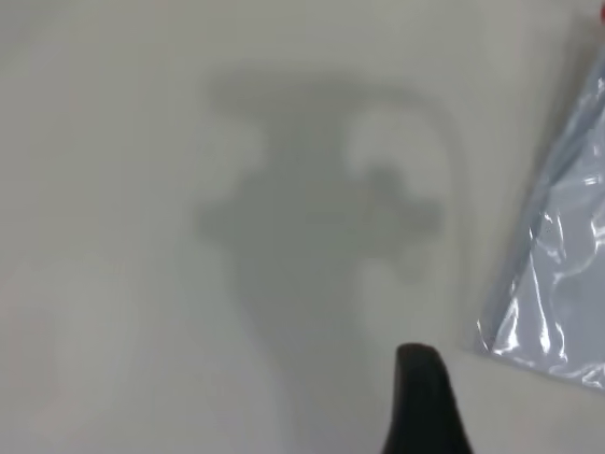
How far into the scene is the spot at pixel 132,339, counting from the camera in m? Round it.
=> 0.48
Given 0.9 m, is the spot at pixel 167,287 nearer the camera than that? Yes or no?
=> Yes
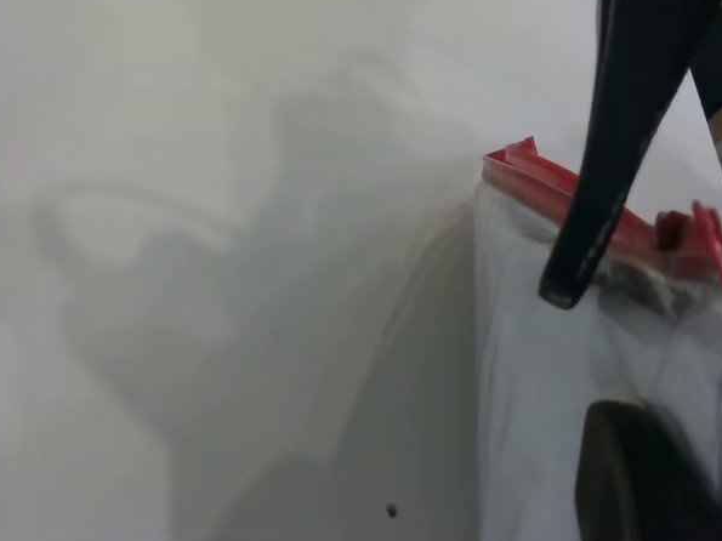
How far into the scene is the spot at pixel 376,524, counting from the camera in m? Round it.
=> 0.25
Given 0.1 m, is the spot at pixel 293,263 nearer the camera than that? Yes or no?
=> No
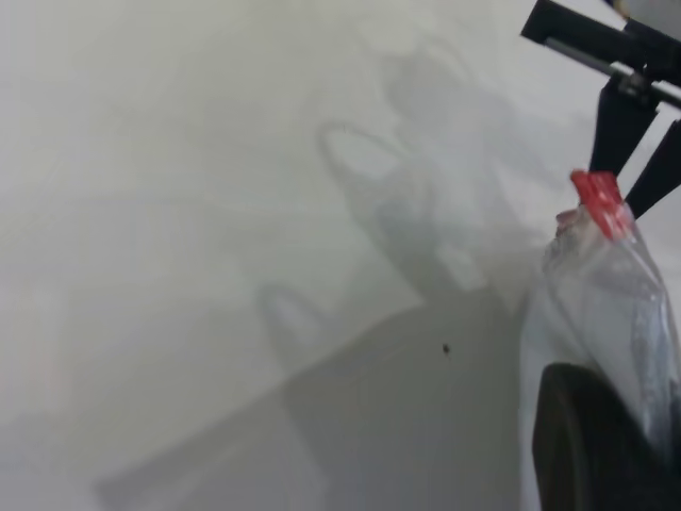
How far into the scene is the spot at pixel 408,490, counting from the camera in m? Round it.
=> 0.25
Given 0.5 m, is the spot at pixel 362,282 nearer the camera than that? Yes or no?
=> Yes
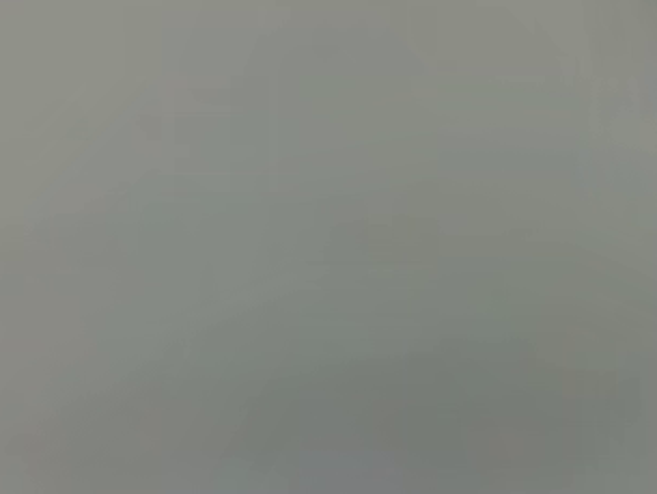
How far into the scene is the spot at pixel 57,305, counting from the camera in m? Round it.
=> 0.54
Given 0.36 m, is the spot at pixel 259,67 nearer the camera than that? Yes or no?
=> No
